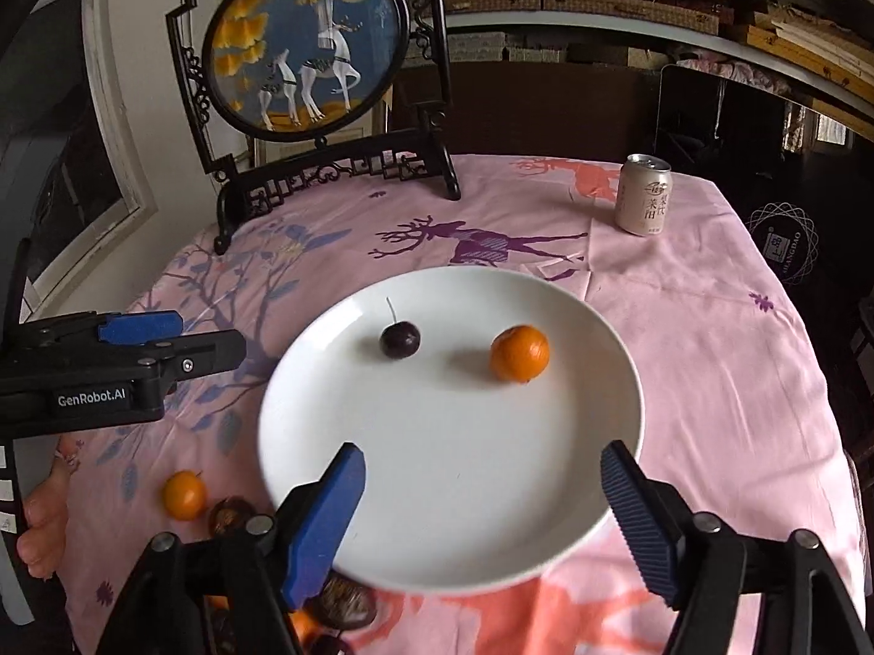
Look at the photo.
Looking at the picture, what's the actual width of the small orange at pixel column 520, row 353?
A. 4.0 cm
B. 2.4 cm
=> A. 4.0 cm
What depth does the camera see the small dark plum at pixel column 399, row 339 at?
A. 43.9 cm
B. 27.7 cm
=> B. 27.7 cm
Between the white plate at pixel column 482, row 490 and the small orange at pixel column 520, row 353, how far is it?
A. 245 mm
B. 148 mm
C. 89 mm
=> C. 89 mm
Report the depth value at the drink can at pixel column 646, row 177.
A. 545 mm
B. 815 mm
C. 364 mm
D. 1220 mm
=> C. 364 mm
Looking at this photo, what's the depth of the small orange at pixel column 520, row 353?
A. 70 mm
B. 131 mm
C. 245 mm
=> C. 245 mm
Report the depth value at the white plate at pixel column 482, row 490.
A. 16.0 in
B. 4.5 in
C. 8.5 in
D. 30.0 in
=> C. 8.5 in
